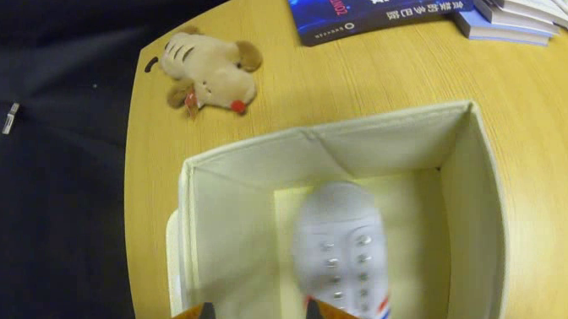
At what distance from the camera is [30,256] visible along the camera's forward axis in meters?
0.466

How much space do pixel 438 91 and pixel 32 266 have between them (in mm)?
970

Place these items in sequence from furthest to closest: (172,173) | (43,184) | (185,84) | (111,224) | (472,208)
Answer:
1. (111,224)
2. (43,184)
3. (172,173)
4. (185,84)
5. (472,208)

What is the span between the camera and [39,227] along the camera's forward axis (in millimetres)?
526

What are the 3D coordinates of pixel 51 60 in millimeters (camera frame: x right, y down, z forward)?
(-646, -370, 537)

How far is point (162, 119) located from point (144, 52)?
314 mm

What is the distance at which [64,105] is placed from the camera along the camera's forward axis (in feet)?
2.208

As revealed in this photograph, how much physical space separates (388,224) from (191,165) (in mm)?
220

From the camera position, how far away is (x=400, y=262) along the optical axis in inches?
10.64

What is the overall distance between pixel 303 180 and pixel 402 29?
30.1 cm

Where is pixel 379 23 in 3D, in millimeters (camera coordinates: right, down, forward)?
(136, -223, 328)

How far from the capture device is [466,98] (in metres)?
0.283

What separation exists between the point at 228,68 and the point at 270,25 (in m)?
0.149

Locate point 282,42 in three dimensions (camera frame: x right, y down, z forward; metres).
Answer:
(0.002, -0.221, 0.418)

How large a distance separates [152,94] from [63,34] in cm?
38.9

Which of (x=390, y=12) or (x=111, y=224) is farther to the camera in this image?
(x=111, y=224)

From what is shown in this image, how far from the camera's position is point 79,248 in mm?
603

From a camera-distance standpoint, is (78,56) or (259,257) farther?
(78,56)

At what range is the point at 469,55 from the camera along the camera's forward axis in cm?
29.1

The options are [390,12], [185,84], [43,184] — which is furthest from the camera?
[43,184]

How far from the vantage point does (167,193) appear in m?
0.434

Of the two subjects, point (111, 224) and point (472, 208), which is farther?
point (111, 224)

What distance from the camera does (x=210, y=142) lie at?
422mm
